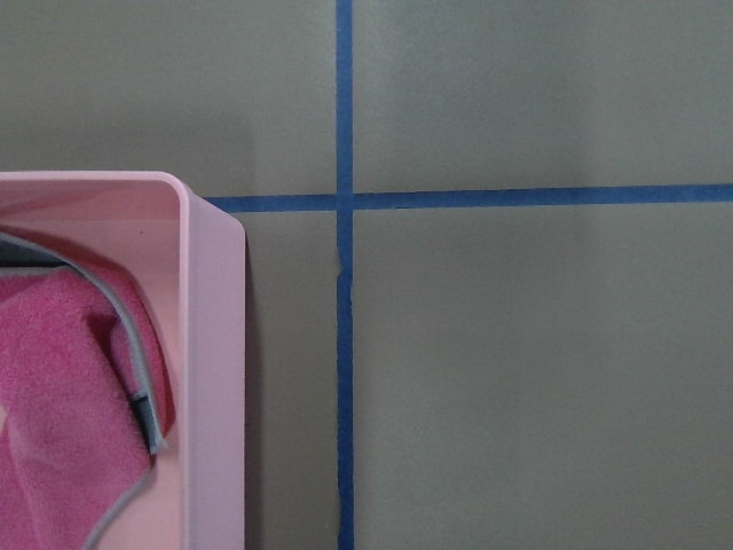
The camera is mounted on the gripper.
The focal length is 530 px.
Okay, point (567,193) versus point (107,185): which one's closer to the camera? point (107,185)
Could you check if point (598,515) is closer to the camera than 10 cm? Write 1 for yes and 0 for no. 0
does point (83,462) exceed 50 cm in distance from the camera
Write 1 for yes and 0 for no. 0
